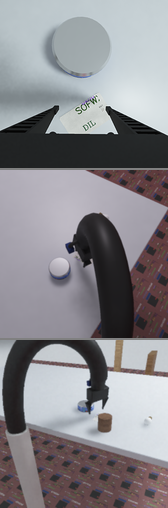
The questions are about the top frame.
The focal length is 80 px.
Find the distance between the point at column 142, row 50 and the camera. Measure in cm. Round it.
About 15 cm

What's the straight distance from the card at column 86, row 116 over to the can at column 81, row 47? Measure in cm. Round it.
About 11 cm

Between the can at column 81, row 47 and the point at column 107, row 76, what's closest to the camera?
The can at column 81, row 47

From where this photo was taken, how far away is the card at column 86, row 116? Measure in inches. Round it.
About 5 in

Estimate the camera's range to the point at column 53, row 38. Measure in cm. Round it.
About 10 cm

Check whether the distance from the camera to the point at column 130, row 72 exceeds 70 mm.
Yes

